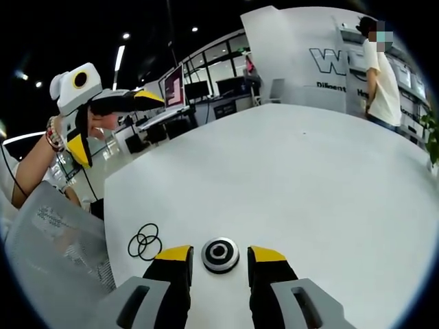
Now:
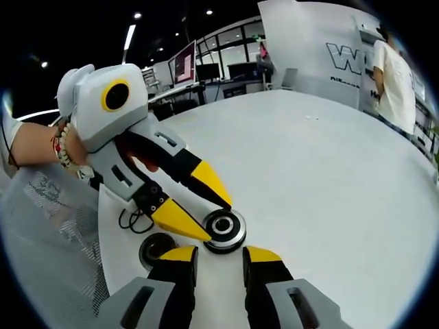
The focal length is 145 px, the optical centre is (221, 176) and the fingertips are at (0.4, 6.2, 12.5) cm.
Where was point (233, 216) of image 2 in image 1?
[227, 243]
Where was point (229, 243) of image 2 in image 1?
[225, 265]
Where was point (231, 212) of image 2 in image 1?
[226, 240]
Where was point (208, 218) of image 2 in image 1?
[207, 245]
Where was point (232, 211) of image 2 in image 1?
[227, 239]
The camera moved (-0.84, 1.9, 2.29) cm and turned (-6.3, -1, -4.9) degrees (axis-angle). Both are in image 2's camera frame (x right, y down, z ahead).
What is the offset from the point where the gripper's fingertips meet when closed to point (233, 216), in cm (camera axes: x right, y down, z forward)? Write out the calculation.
Same point in image 1: (227, 243)
Lens distortion: small
Corrected for the turn = (227, 243) rotated by (6.3, 1, 4.9) degrees = (224, 225)
Parallax in x = 224 - 233 = -9 px, too small to triangulate
Estimated depth ≈ 13.1 cm
Right of the camera = (x - centre x) · depth / focal length = (233 - 221) · 13.1 / 145 = 1.1 cm
Down from the camera = (y - centre y) · depth / focal length = (216 - 176) · 13.1 / 145 = 3.6 cm
Offset = (right, down, depth) - fingertips = (1.1, 3.6, 13.1) - (0.4, 6.2, 12.5) = (0.7, -2.6, 0.6) cm
Between the fingers? no
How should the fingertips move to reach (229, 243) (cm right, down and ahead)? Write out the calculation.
Same point in image 1: (225, 265)
Lens distortion: too large to triangulate
Estimated depth ≈ 11.4 cm
Right of the camera ≈ 0.7 cm
Down from the camera ≈ 5.7 cm
Offset = (right, down, depth) - fingertips = (0.7, 5.7, 11.4) - (0.4, 6.2, 12.5) = (0.3, -0.5, -1.1) cm
Between the fingers? yes
